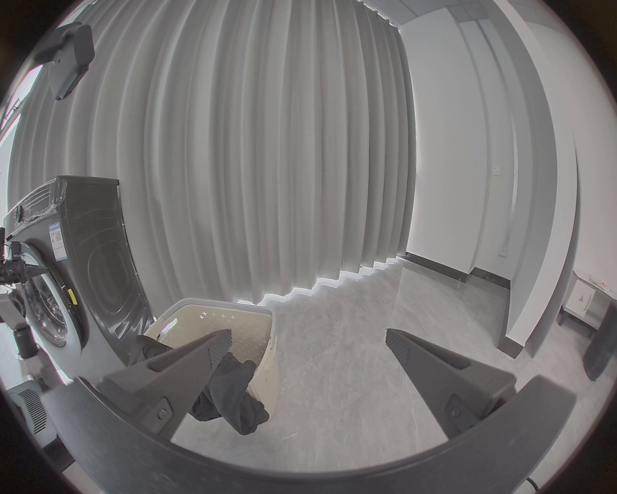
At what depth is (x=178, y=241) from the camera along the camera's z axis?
2.351 feet

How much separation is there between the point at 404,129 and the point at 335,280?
153.7cm

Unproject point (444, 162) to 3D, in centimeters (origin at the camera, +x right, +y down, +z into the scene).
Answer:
(125.6, -78.3, 118.7)

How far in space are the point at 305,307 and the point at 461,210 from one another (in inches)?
61.12

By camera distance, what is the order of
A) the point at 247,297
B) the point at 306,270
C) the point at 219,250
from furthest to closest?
1. the point at 306,270
2. the point at 247,297
3. the point at 219,250

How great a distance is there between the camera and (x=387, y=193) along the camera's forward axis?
1335 millimetres

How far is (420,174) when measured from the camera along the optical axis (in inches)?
56.64

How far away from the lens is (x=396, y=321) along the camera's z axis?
2.847 feet

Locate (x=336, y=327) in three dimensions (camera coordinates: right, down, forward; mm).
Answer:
(151, 443, 860)

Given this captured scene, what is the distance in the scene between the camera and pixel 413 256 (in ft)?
5.49

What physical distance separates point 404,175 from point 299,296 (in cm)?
145.1

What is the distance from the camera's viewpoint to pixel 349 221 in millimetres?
1241

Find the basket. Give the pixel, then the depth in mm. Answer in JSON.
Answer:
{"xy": [218, 325], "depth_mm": 536}

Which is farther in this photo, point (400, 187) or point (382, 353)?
point (400, 187)

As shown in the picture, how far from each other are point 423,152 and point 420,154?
0.03 m

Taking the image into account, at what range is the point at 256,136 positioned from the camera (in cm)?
76.0

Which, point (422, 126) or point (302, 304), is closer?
point (302, 304)

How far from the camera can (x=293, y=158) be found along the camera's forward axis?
890 millimetres

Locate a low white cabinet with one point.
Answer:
(585, 296)
